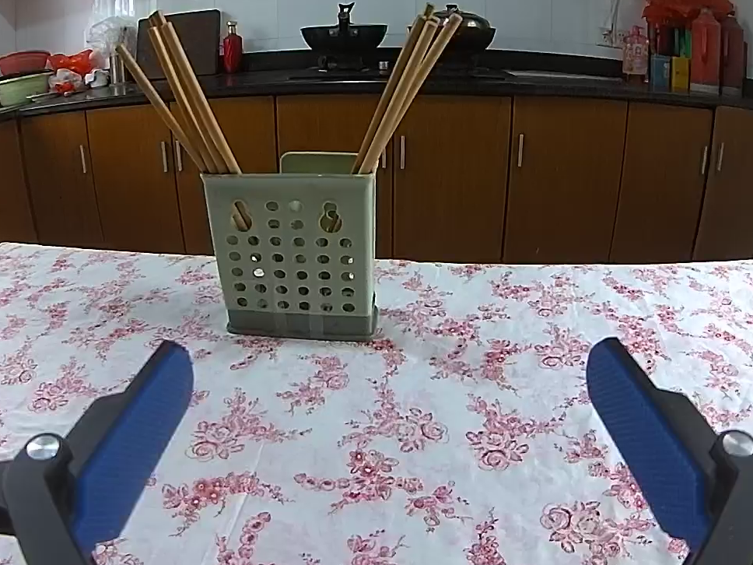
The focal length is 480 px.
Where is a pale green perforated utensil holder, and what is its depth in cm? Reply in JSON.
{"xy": [302, 247], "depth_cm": 35.3}
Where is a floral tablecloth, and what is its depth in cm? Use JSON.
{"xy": [456, 407], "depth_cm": 30.3}
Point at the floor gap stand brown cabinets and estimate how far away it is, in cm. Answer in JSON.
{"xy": [549, 173], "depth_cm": 149.9}
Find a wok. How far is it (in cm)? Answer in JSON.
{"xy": [343, 37], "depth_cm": 152.3}
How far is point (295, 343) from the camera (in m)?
0.373
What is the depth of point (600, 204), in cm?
153.1
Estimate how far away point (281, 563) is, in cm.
18.3
